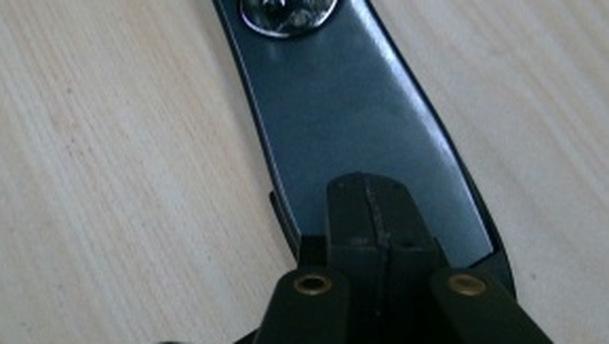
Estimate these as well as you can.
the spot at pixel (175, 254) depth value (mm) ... 128
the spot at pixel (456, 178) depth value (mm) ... 107
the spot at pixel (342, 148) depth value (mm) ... 103
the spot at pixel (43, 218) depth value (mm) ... 132
